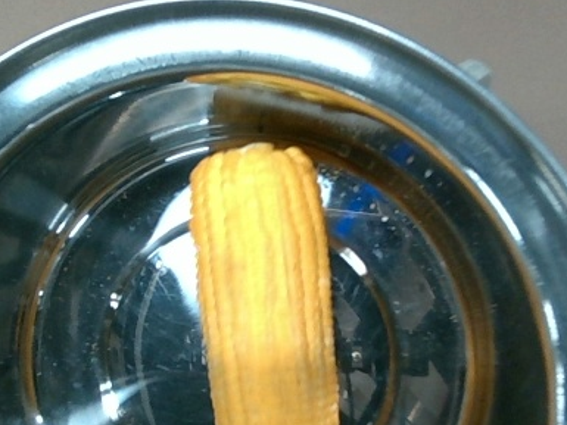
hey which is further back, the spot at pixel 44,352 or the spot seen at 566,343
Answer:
The spot at pixel 44,352
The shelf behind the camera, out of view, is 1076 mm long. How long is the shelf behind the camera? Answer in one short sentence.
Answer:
The shelf behind the camera is 1076 mm long.
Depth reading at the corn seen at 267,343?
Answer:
179 mm
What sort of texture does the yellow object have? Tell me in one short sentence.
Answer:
It has bumpy ridges running along its length in rows.
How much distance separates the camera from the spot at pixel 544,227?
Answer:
160 mm
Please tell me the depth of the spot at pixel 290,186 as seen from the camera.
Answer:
185 mm
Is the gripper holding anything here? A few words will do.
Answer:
No gripper is visible
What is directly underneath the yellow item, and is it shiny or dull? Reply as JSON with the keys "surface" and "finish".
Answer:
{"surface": "round metal dish", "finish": "shiny"}
